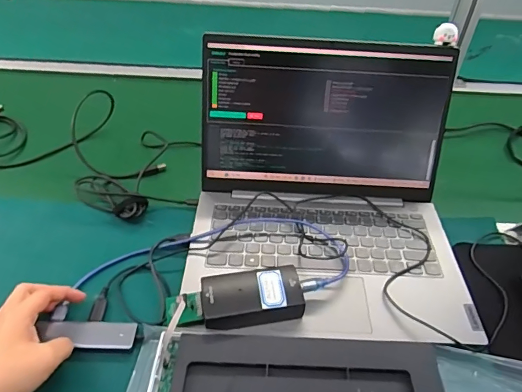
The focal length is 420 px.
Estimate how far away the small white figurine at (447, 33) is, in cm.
53.4
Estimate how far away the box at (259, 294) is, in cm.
44.0
